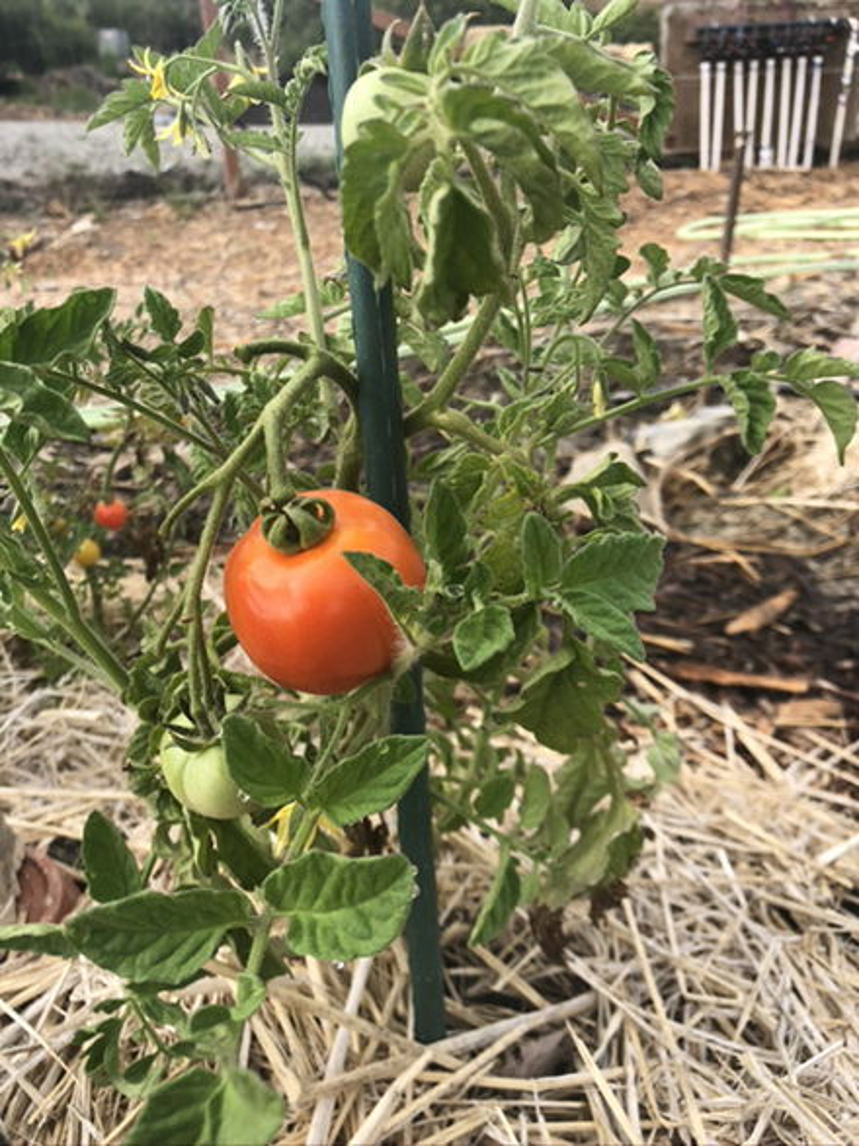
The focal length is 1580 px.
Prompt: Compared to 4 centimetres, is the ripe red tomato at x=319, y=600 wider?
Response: Yes

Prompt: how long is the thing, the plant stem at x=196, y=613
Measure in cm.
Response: 7.9

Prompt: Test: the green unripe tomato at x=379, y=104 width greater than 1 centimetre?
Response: Yes

